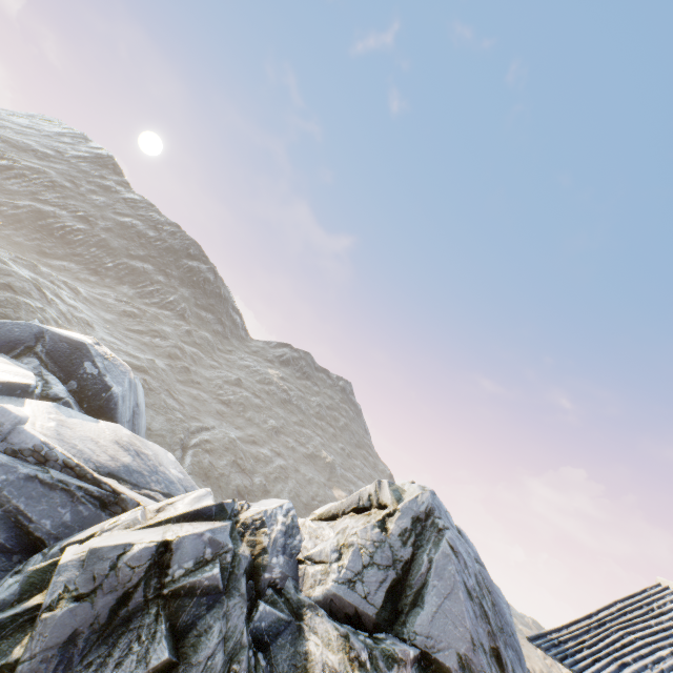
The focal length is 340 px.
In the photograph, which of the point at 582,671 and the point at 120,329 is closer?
the point at 582,671

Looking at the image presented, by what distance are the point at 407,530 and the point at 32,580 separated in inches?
294

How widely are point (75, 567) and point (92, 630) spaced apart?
1177 millimetres

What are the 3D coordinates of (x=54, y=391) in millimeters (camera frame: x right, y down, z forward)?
(-12553, 2455, 14961)

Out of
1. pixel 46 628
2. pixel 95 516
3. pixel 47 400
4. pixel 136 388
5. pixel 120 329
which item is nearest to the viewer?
pixel 46 628

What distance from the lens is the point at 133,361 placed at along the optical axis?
41219 mm

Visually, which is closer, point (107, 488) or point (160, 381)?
point (107, 488)

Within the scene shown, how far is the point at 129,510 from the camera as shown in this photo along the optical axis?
9422 mm

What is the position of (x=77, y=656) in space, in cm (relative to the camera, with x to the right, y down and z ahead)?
(-407, 503, 529)

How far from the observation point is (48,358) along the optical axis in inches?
671

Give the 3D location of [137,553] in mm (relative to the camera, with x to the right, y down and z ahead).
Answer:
(-3694, 4026, 6238)

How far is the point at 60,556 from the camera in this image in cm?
681

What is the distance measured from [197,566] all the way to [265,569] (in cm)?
133

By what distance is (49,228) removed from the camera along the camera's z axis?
215ft

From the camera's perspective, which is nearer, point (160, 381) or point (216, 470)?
point (216, 470)

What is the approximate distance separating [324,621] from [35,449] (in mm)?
8582

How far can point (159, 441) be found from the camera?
101ft

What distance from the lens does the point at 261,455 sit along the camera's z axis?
47094mm

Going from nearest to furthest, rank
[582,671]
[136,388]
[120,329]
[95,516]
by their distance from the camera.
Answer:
[582,671], [95,516], [136,388], [120,329]

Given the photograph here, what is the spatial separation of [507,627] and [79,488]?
1122 cm

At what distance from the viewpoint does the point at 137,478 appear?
13.5 metres

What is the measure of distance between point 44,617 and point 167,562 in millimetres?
1822

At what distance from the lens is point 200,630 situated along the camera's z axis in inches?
229
